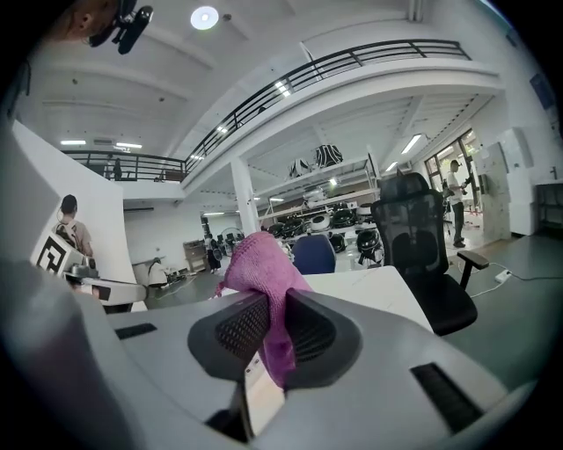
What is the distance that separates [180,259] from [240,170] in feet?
13.12

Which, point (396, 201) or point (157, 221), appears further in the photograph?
point (157, 221)

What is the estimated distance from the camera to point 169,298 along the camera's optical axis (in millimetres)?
2109

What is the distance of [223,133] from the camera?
289.2 centimetres

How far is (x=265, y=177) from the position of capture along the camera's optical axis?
13.388 ft

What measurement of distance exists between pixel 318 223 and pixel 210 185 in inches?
123.73

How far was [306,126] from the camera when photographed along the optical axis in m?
1.75

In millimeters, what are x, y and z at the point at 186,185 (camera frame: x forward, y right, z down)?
(3339, -2715, -1115)

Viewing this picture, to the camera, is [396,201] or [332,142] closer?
[396,201]

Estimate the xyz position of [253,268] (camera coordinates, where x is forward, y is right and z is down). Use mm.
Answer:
(99, -20, 35)

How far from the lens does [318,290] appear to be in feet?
1.33

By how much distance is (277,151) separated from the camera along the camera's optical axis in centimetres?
286.2

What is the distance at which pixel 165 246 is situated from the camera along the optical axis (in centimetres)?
365.1

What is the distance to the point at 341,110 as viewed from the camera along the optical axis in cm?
141.9

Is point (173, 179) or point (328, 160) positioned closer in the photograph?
point (328, 160)

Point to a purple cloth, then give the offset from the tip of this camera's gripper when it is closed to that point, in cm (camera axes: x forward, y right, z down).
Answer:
[265,282], offset (-1.3, -0.4, -0.9)

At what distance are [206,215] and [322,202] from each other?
17.231 ft

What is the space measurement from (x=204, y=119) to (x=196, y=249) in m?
5.07
